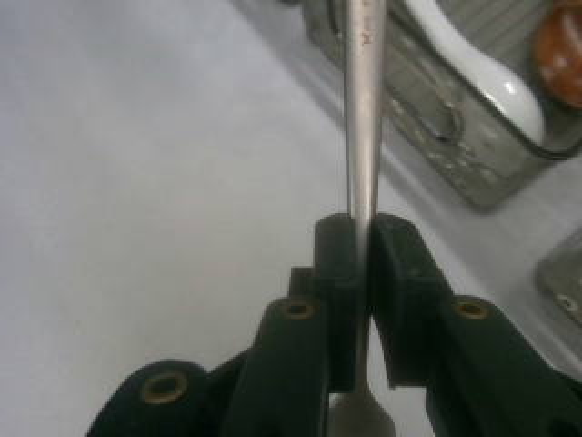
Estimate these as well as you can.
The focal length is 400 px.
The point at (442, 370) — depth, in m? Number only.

0.063

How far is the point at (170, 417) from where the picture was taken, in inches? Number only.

2.0

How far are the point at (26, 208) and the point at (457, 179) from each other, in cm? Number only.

23.5

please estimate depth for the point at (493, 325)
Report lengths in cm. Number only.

6.1

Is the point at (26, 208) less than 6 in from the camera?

No.

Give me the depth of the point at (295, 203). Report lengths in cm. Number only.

21.0

